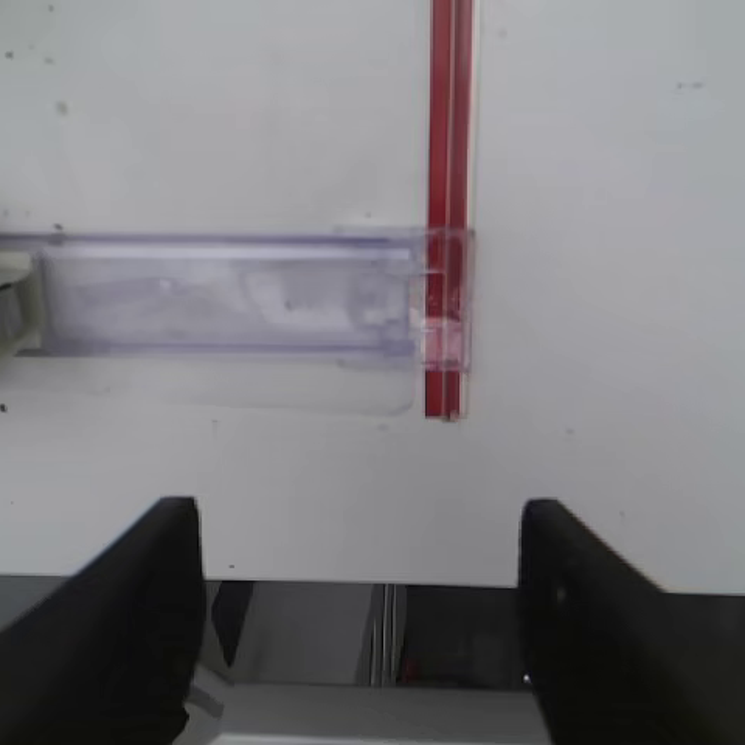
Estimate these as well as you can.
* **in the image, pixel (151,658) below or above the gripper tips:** below
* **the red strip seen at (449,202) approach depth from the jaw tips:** 0.100 metres
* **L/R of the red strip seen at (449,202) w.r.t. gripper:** right
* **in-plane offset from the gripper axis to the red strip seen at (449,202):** 0.024 metres right; 0.037 metres up
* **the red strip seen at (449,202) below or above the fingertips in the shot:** above
